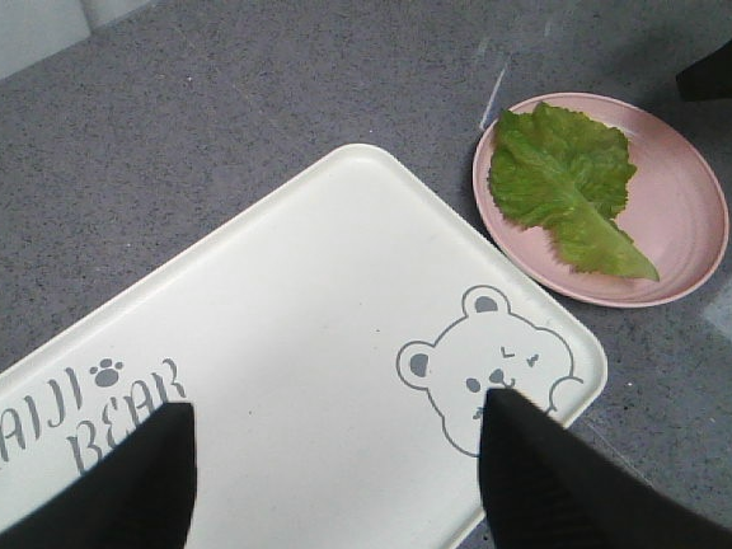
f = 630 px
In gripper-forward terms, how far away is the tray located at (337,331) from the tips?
The axial distance from the jaws to the tray located at (337,331) is 297 millimetres.

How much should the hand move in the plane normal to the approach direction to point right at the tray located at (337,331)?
The in-plane displacement from the gripper axis to the tray located at (337,331) amounts to 6 millimetres right and 125 millimetres down.

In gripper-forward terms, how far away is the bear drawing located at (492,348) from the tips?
The axial distance from the jaws to the bear drawing located at (492,348) is 293 millimetres.

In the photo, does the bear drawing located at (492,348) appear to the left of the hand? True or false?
false

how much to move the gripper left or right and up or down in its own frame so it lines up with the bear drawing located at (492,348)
To line the gripper up with the bear drawing located at (492,348) in its own frame, it should move 116 millimetres right and 138 millimetres down.

